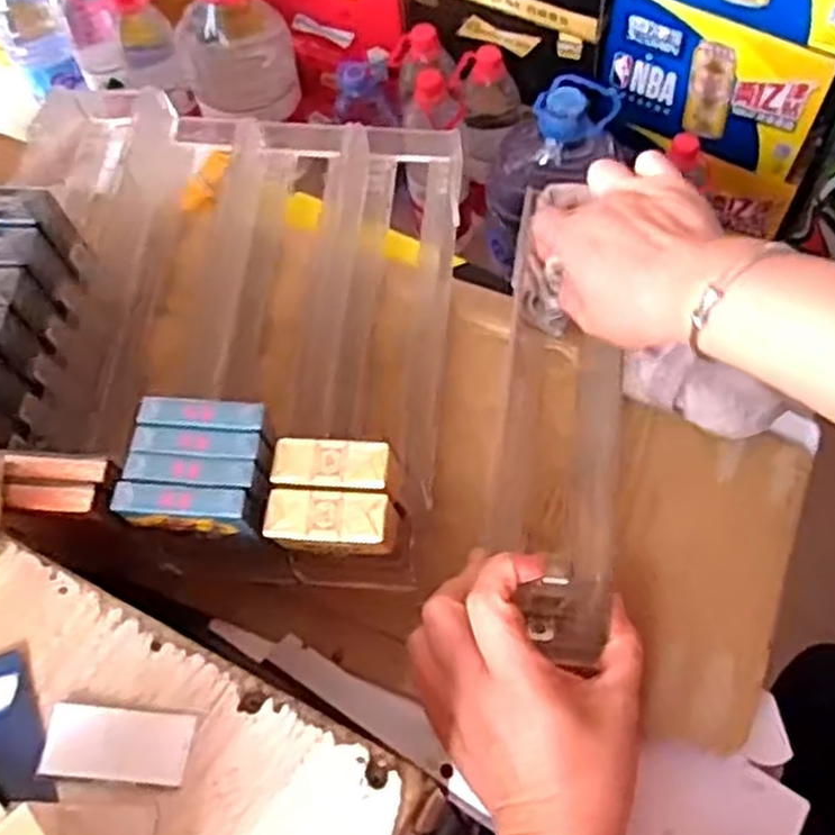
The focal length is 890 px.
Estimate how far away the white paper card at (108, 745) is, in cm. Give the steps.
Opposite edges: (45, 739), (190, 753)
Physical size: about 5.4 cm
Size in pixels = sqrt((190 - 45)^2 + (753 - 739)^2) = 146 px
Depth = focal length * physical size / size in pixels = 890 * 5.4 / 146 = 32.9 cm
